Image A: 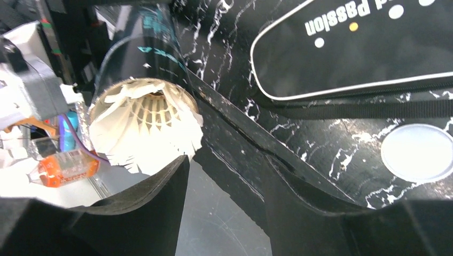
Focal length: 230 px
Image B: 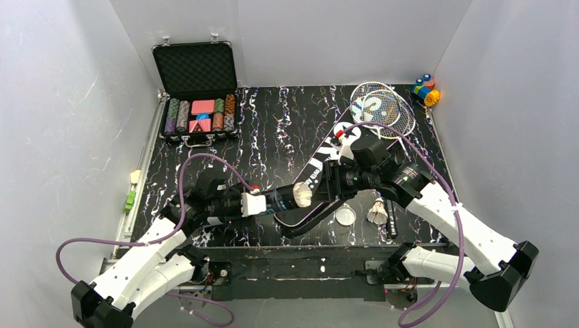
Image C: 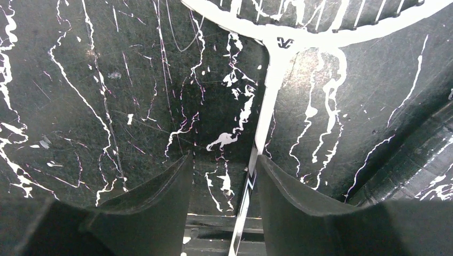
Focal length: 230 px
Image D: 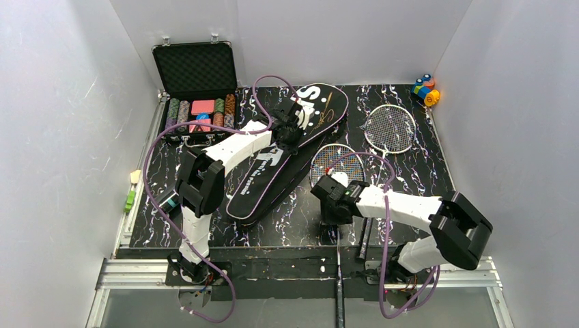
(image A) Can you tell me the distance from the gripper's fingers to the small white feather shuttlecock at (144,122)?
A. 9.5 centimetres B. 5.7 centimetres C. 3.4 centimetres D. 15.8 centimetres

B. 5.7 centimetres

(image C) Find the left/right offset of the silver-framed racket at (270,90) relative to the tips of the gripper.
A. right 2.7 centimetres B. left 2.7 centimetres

A. right 2.7 centimetres

